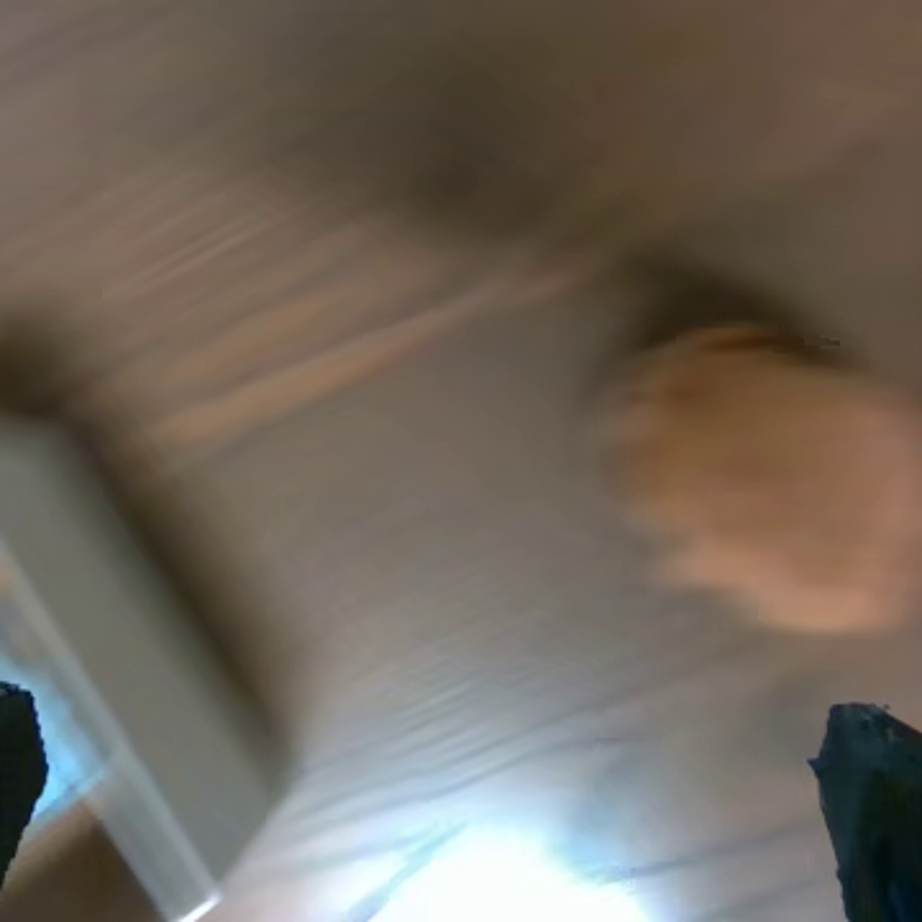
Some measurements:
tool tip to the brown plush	0.196 meters
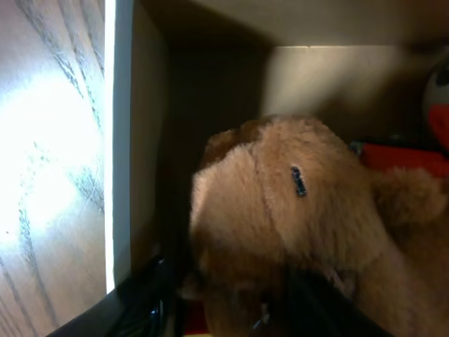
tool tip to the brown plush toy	0.053 meters
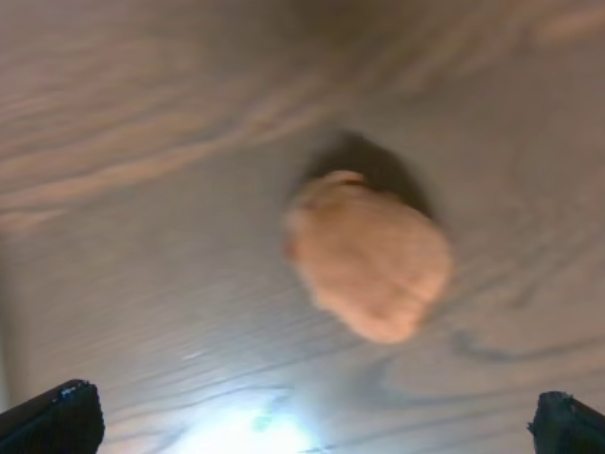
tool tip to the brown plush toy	0.173 meters
